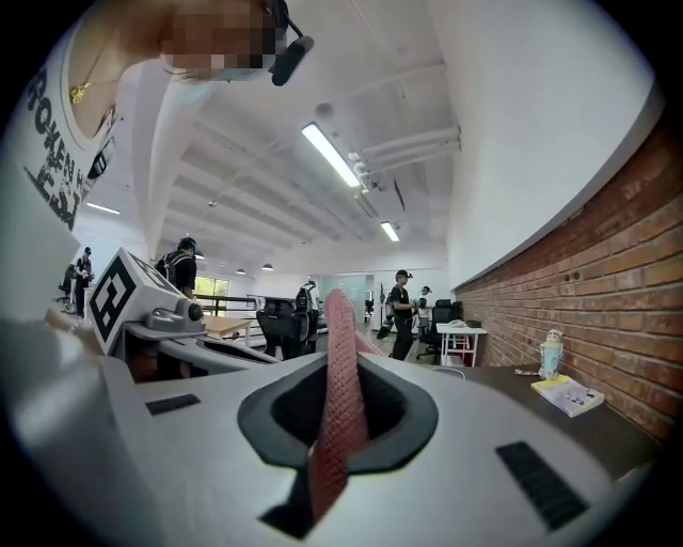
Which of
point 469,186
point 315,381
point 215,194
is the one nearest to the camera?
point 315,381

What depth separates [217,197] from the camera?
125.76 inches

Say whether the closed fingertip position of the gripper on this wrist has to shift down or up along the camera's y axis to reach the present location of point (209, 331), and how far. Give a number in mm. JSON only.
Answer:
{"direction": "down", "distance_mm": 506}

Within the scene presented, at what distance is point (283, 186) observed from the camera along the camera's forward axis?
3378mm

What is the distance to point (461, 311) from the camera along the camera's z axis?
3200 mm

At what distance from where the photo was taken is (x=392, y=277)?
17.918ft

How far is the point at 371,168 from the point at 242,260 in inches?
201.46

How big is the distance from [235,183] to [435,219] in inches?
198.44

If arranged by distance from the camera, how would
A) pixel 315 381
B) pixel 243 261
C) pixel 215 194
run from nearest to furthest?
1. pixel 315 381
2. pixel 215 194
3. pixel 243 261

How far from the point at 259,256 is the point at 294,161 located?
150.07 inches

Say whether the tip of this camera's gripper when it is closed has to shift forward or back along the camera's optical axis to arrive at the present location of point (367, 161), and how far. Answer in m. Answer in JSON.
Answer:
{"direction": "forward", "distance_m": 1.783}

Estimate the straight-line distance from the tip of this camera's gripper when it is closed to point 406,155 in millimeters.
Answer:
2338

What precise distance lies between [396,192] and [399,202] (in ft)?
1.054

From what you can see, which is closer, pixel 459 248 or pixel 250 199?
pixel 459 248

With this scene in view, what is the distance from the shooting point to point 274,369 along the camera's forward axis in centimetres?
7.1

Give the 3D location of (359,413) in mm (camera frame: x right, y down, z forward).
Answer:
(8, 71, 64)

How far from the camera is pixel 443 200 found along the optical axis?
3031 mm

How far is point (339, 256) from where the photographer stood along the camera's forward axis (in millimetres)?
5898

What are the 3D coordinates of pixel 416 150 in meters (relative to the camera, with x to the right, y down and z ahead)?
(0.882, -1.449, 1.562)

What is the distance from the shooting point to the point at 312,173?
2922mm

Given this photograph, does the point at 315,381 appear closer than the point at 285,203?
Yes

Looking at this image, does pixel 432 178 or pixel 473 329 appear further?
pixel 432 178

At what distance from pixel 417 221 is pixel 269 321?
433.0 cm

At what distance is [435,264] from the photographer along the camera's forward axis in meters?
4.773

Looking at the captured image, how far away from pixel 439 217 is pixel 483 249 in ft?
9.324

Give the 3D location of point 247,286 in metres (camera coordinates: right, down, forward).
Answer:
(-3.294, 0.548, 5.021)

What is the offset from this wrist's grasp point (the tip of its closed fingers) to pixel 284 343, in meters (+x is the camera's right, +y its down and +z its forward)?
(-0.639, 0.746, 1.517)
